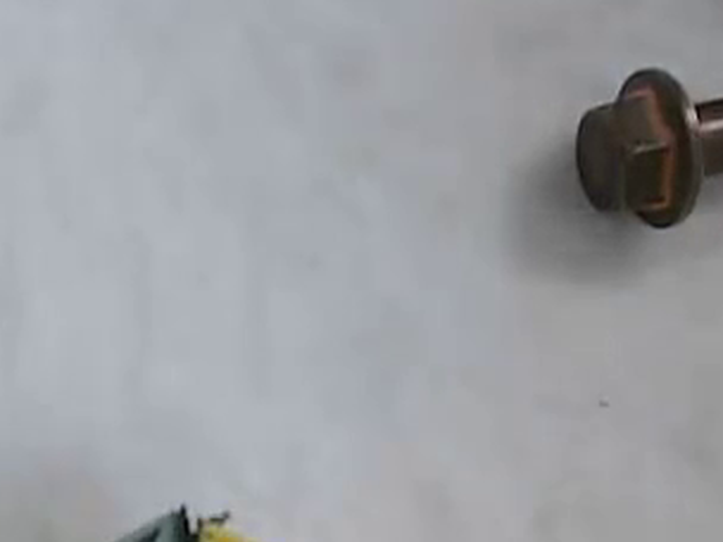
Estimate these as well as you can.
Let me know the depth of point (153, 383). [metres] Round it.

0.15 metres

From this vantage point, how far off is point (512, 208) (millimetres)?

155 millimetres

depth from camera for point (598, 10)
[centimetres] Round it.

16 centimetres

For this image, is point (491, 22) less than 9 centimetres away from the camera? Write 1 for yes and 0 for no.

0

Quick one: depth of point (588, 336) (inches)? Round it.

6 inches

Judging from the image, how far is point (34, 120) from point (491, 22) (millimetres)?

68 millimetres

